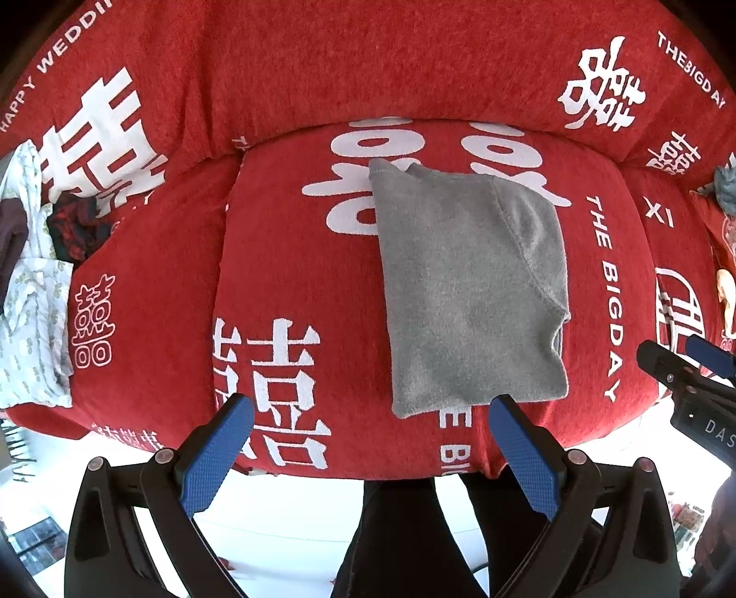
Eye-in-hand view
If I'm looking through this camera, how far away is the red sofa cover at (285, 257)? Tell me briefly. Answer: About 33.8 cm.
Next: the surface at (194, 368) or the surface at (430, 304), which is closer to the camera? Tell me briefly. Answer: The surface at (430, 304), I think.
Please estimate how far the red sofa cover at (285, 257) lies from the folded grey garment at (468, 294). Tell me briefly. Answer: Roughly 21.9 cm in a straight line.
